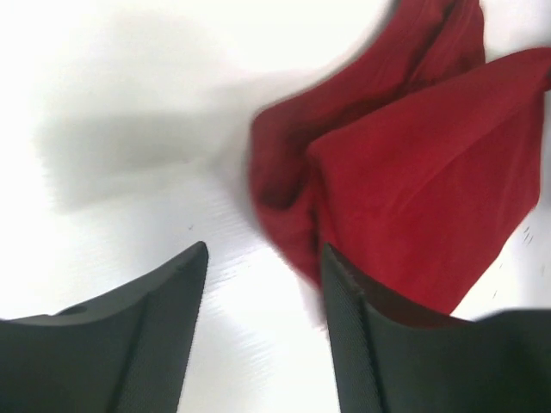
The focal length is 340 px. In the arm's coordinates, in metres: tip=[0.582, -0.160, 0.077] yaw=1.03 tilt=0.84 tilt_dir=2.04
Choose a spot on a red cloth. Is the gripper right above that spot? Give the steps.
Red cloth: at (402, 163)
Going straight down, the gripper lands at: (216, 221)
Error right in the picture ≈ 0.097 m
Error up in the picture ≈ 0.034 m
Picture right, in the arm's axes = (cos(yaw), sin(yaw)) = (cos(1.03), sin(1.03)) = (0.515, 0.857)
Picture up, in the arm's axes = (-sin(yaw), cos(yaw)) = (-0.857, 0.515)
Move = error right × picture right + error up × picture up = 0.097 × (0.515, 0.857) + 0.034 × (-0.857, 0.515) = (0.021, 0.101) m
Goal = tip + move = (0.582, -0.160) + (0.021, 0.101) = (0.603, -0.059) m
Distance to move = √(0.021² + 0.101²) = 0.103 m
Lined up (within 0.02 m)? 0.103 ≥ 0.02, so no
